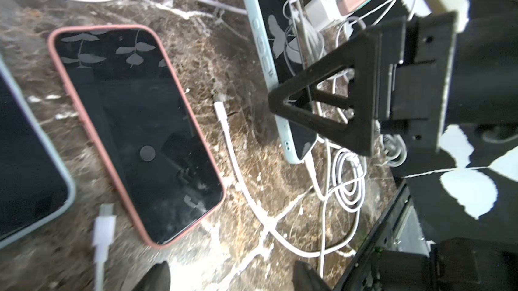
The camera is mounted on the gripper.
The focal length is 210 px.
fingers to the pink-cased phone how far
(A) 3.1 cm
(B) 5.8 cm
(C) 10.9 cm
(C)
